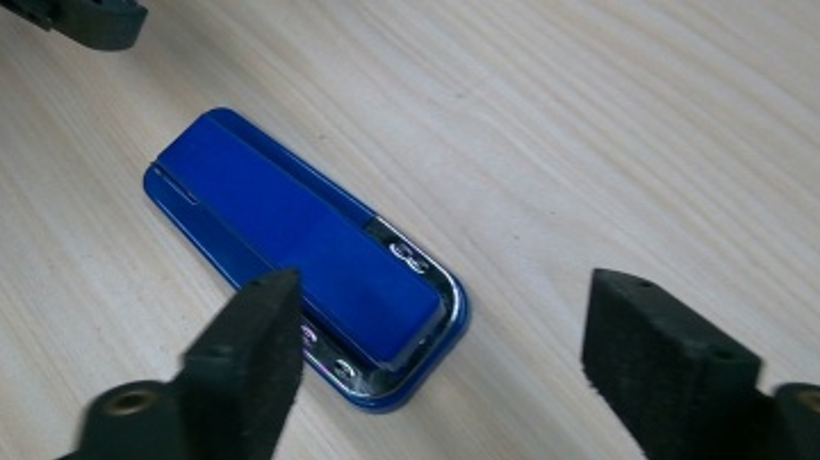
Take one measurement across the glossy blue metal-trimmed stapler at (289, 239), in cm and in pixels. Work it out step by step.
True span ≈ 13.1 cm
Endpoints: (175, 139), (434, 366)
Span in the image = √((434 - 175)² + (366 - 139)²) = 344 px
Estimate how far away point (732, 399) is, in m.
0.068
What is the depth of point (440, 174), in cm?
19.8
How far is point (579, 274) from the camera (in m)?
0.184
